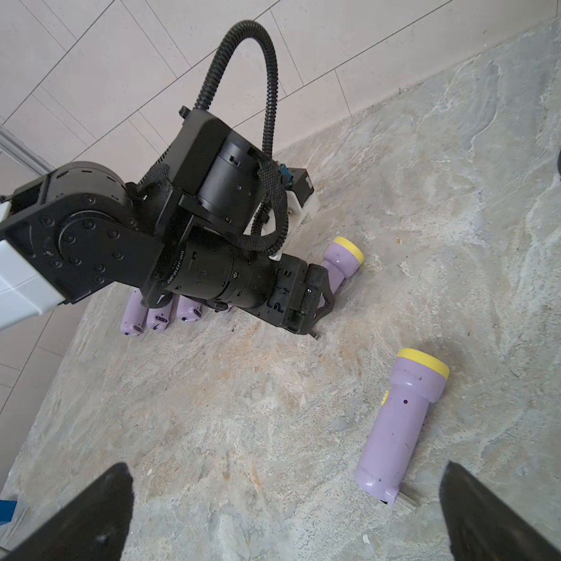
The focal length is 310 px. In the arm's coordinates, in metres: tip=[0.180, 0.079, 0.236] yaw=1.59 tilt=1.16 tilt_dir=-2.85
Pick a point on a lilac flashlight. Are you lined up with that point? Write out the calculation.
Lilac flashlight: pixel (418, 375)
Where the gripper would land if it went straight down: (429, 518)
Offset right in the picture: about 0.022 m, ignoring height (the point only appears left of the landing spot because of the viewpoint)
Offset up in the picture: about 0.097 m
Picture right, in the arm's axes = (cos(yaw), sin(yaw)) = (cos(1.59), sin(1.59)) = (-0.019, 1.000)
Picture up, in the arm's axes = (-sin(yaw), cos(yaw)) = (-1.000, -0.019)
Move = offset right * picture right + offset up * picture up = 0.022 * (-0.019, 1.000) + 0.097 * (-1.000, -0.019) = (-0.097, 0.020) m
Goal = tip + move = (0.180, 0.079) + (-0.097, 0.020) = (0.083, 0.099) m
Length of the move = sqrt((-0.097)^2 + 0.020^2) = 0.099 m
Lined up (within 0.02 m)? 0.099 >= 0.02, so no
